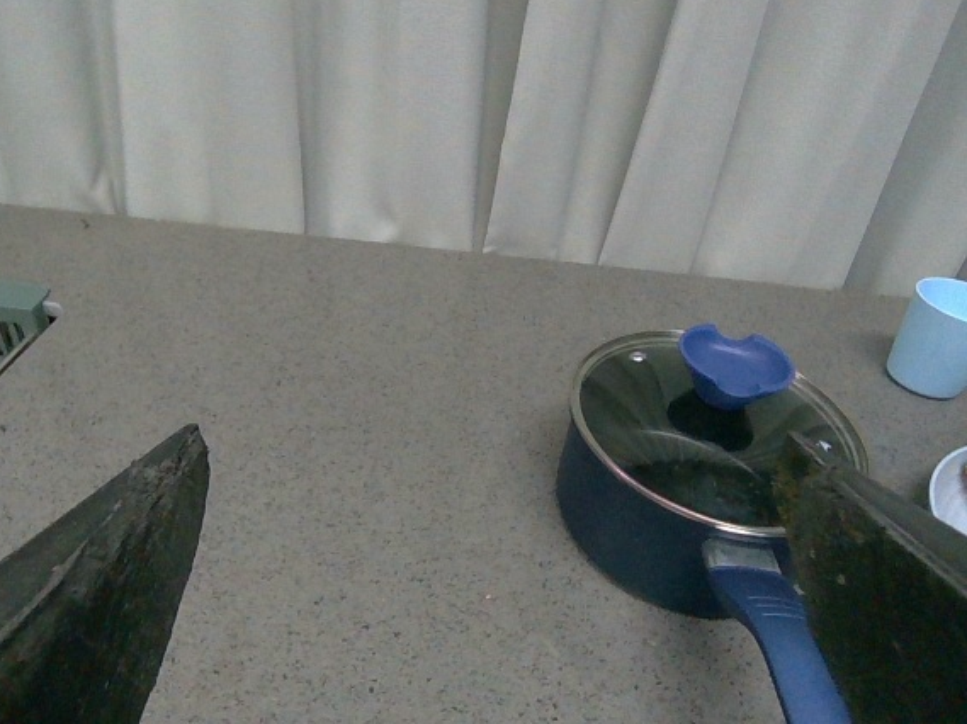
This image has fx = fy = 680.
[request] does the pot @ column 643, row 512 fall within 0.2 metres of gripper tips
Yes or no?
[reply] no
